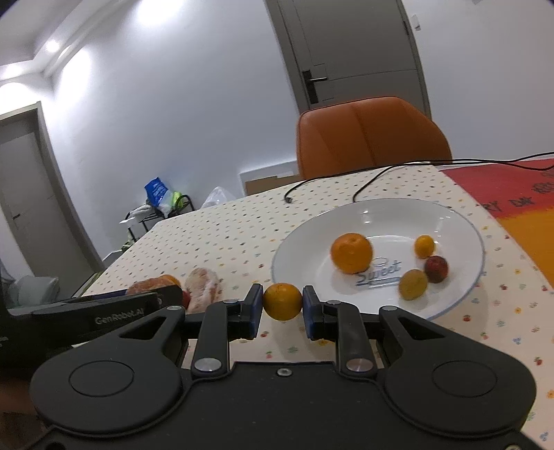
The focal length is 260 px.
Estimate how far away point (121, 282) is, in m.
0.39
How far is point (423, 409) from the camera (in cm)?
3.7
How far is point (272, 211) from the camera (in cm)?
47.6
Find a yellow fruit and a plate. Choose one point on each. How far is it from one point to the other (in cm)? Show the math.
Yellow fruit: pixel (281, 297), depth ≈ 12.2 cm
Plate: pixel (391, 224), depth ≈ 29.3 cm
Difference across the image ≈ 13.6 cm
Depth difference = 29.3 - 12.2 = 17.1 cm
Straight-line distance = √(difference across the image² + depth difference²) = √(13.6² + 17.1²) = 21.8 cm
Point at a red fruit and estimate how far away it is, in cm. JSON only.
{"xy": [435, 269], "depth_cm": 19.8}
